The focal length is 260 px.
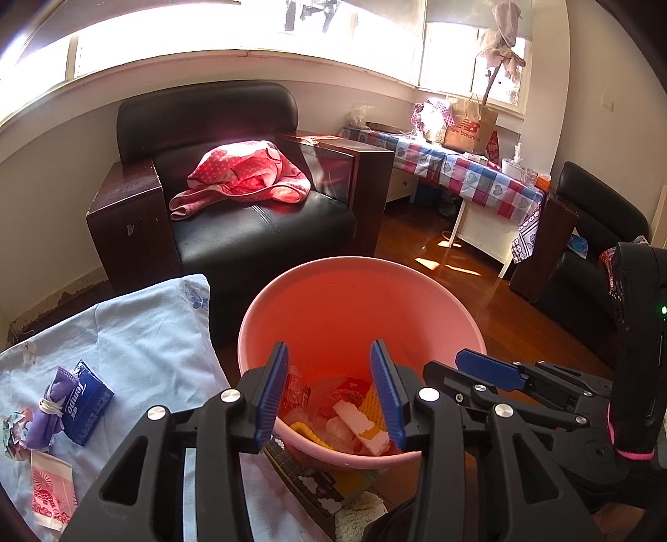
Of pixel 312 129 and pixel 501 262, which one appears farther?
pixel 312 129

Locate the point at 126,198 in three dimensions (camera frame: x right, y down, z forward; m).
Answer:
(-0.404, -0.167, 0.367)

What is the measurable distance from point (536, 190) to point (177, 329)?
1.44 metres

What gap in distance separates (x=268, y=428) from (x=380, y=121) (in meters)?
2.09

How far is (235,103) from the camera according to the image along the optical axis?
2.673ft

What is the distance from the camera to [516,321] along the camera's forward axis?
96.0cm

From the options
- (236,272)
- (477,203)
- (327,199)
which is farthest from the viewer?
(477,203)

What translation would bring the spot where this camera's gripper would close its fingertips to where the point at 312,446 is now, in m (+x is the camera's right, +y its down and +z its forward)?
(-0.012, 0.067, 0.006)

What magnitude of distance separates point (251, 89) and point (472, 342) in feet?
3.92

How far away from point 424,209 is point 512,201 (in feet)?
2.92

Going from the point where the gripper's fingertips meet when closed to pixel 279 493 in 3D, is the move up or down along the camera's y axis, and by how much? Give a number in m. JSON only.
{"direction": "down", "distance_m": 0.126}

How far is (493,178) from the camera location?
99.5cm

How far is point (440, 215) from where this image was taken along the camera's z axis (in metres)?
1.78

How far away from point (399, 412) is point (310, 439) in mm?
171

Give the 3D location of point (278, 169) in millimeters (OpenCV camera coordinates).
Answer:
(-193, -419, 868)

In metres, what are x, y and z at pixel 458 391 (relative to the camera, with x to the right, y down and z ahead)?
(0.070, 0.059, 0.120)

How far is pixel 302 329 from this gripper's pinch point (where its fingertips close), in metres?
0.17

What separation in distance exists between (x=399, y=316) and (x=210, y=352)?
8.91 inches

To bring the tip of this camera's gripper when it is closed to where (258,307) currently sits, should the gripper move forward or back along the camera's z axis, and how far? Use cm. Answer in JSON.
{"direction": "forward", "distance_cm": 9.8}

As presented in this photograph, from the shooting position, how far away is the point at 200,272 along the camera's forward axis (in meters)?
0.56

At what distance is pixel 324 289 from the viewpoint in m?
0.30

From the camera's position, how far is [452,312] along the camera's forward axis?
25.5cm

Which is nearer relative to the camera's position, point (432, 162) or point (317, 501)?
point (317, 501)

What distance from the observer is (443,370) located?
0.473 ft

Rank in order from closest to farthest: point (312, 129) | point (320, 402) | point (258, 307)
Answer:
1. point (258, 307)
2. point (320, 402)
3. point (312, 129)

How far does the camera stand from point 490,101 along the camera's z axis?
1.25 m

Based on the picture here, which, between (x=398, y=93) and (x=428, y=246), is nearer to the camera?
(x=428, y=246)
